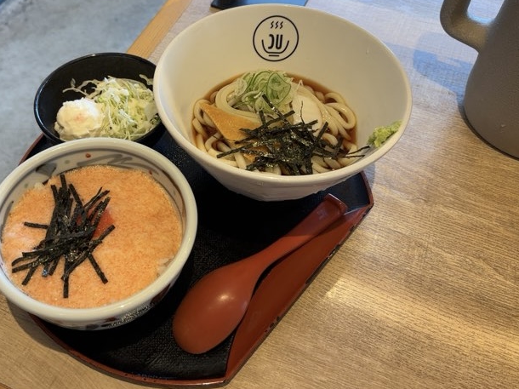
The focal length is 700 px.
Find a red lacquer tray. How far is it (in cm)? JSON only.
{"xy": [212, 251], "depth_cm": 56.3}
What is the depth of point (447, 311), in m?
0.54
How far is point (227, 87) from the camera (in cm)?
61.8
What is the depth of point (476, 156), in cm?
63.1
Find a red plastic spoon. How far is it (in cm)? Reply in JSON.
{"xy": [239, 284], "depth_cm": 51.9}
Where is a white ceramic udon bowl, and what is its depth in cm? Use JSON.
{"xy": [287, 53], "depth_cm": 62.2}
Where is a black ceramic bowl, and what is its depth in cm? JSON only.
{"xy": [82, 74], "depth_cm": 65.1}
